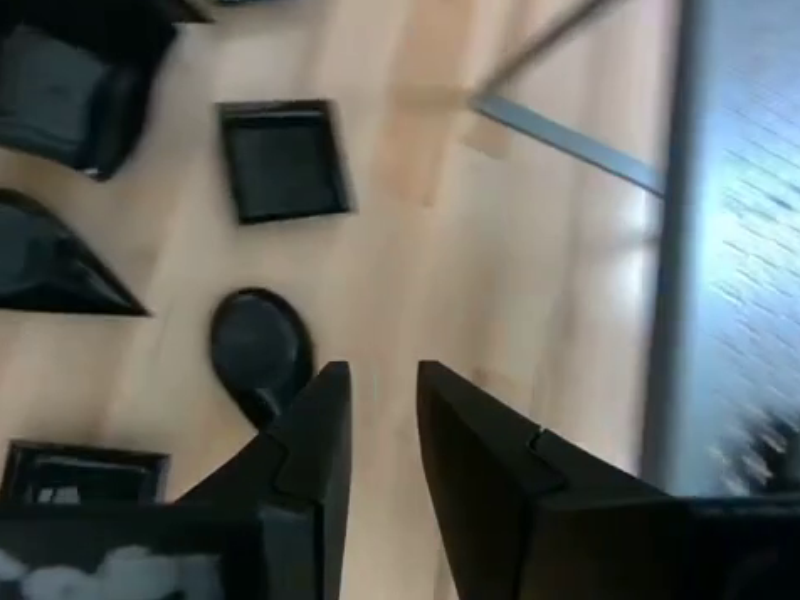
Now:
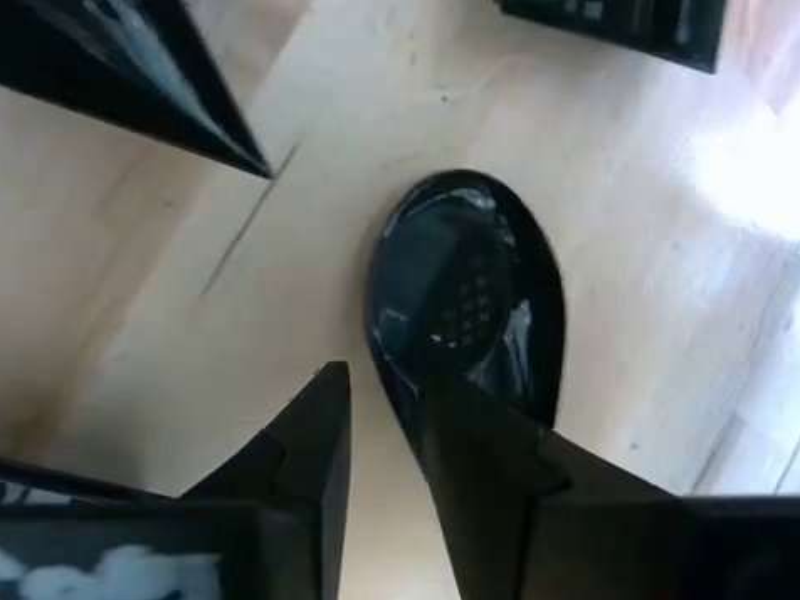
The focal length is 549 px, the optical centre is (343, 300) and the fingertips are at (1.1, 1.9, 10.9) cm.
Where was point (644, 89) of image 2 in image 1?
[334, 227]
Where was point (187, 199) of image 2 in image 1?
[130, 335]
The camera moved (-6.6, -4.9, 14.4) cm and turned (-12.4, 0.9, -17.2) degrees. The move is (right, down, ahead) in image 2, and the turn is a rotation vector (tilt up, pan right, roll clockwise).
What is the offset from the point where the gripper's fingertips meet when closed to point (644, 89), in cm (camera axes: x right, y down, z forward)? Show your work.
Match in image 1: (334, 227)
Lens distortion: small
Corrected for the turn = (334, 227) rotated by (12.4, -0.9, 17.2) degrees = (366, 102)
Parallax in x = 366 - 644 = -278 px
Pixels from centre = 366 - 343 = 23 px
Depth = (focal length × move right - pixels from centre × move ahead) / parallax = (549 × (-6.6) - 23 × 14.4) / (-278) = (-3623.4 - 331.2) / (-278) = -3954.6 / (-278) = 14.2 cm
Right of the camera = (x - centre x) × depth / focal length = (644 - 343) × 14.2 / 549 = 7.8 cm
Down from the camera = (y - centre y) × depth / focal length = (89 - 300) × 14.2 / 549 = -5.5 cm
From the fingertips = (right, down, depth) - fingertips = (7.8, -5.5, 14.2) - (1.1, 1.9, 10.9) = (6.7, -7.4, 3.3) cm
Would closing now pinch that exact spot? no
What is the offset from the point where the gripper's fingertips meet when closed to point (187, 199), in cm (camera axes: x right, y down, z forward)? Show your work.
Match in image 1: (130, 335)
Lens distortion: too large to triangulate
Depth by eye ≈ 10.1 cm
Right of the camera = (x - centre x) × depth / focal length = (187 - 343) × 10.1 / 549 = -2.9 cm
Down from the camera = (y - centre y) × depth / focal length = (199 - 300) × 10.1 / 549 = -1.9 cm
From the fingertips = (right, down, depth) - fingertips = (-2.9, -1.9, 10.1) - (1.1, 1.9, 10.9) = (-4.0, -3.8, -0.8) cm
Would closing now pinch that exact spot? no
